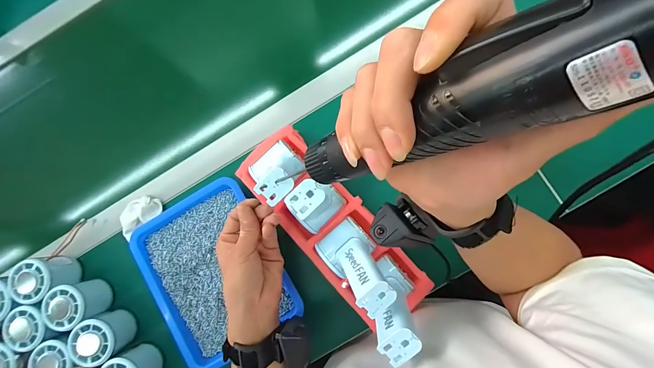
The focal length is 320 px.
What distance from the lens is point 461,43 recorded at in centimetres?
12.5

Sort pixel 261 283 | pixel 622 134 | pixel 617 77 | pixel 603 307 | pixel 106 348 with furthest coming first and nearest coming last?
pixel 622 134 > pixel 106 348 > pixel 261 283 > pixel 603 307 > pixel 617 77

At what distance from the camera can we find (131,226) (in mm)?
453

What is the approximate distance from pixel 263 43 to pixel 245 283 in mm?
1207

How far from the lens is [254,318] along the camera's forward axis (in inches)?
13.87

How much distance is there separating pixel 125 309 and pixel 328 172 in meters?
0.431

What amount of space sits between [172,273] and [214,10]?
37.91 inches

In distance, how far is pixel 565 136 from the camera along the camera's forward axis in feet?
0.437

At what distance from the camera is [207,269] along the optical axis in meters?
0.444

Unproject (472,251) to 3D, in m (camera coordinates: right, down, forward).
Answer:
(0.161, 0.074, 0.357)

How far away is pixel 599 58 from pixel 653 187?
0.732 meters

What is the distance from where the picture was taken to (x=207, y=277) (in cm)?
44.4

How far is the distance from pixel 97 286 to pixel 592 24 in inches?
22.48

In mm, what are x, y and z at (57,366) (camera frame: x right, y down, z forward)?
(-341, 230, 407)

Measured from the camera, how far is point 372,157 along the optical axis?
164mm

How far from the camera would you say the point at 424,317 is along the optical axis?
34.7cm

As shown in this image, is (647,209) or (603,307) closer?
(603,307)

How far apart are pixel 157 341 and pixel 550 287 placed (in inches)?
19.24

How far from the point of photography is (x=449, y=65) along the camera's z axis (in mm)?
129

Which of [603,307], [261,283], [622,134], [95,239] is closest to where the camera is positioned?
[603,307]

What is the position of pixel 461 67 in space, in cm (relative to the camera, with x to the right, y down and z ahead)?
(5.3, -4.6, 12.8)
